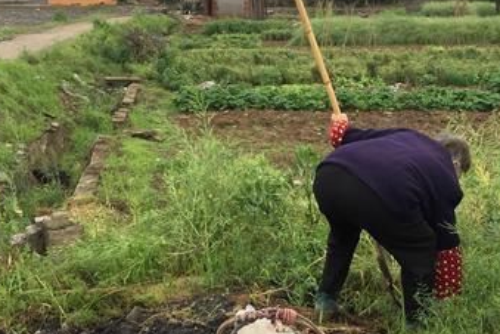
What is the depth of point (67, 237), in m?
4.69
